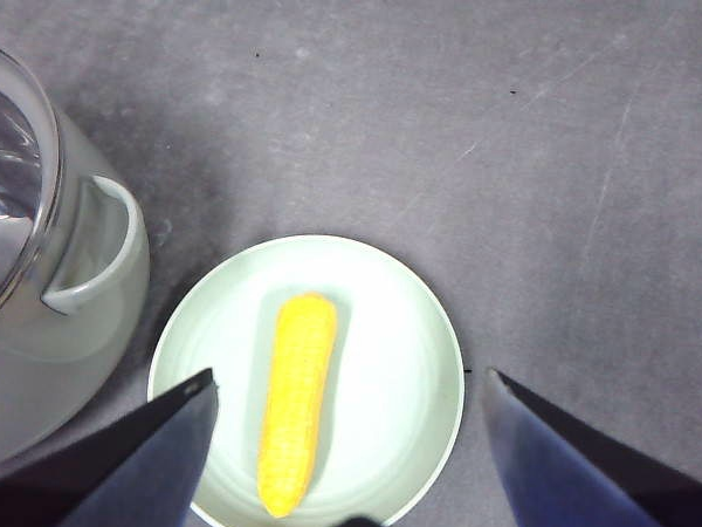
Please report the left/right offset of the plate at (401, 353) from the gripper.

About 3.6 centimeters right, I think.

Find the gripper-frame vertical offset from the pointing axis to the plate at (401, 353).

Shift 10.6 centimeters down.

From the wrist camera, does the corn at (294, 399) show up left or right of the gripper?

Left!

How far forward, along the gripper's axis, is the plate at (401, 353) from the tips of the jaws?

20.5 centimeters along the approach axis.

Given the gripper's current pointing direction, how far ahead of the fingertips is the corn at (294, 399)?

Roughly 15.5 centimeters.

